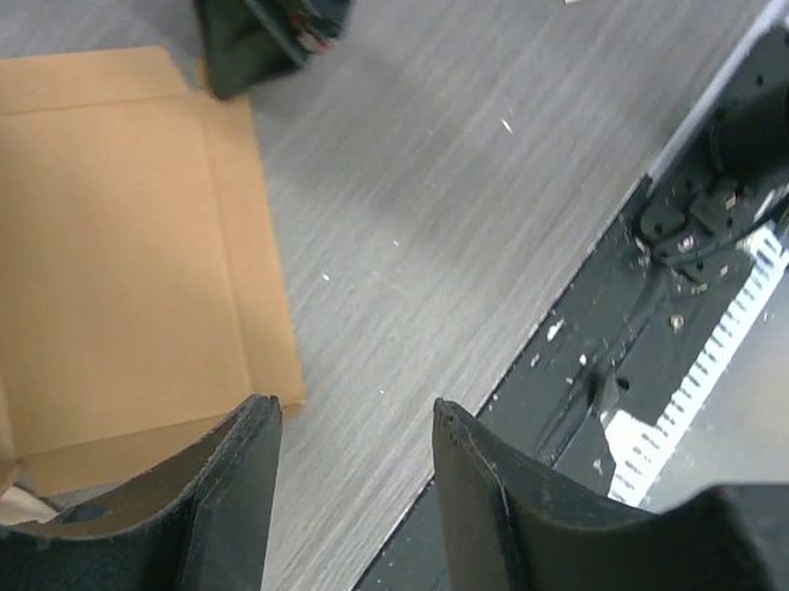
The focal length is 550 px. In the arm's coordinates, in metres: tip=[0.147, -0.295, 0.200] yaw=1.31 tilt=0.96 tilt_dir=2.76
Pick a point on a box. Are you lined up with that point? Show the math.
Box: at (99, 253)
Where the gripper would land if lowered straight down: (306, 395)
Gap right in the image ≈ -0.118 m
Gap up in the image ≈ 0.081 m
Image right, in the arm's axes = (cos(yaw), sin(yaw)) = (cos(1.31), sin(1.31)) = (0.258, 0.966)
Image up, in the arm's axes = (-sin(yaw), cos(yaw)) = (-0.966, 0.258)
Move = gap right × image right + gap up × image up = -0.118 × (0.258, 0.966) + 0.081 × (-0.966, 0.258) = (-0.109, -0.093) m
Goal = tip + move = (0.147, -0.295) + (-0.109, -0.093) = (0.038, -0.388) m
Distance to move = √((-0.109)² + (-0.093)²) = 0.143 m
Lined up (within 0.02 m)? 0.143 ≥ 0.02, so no
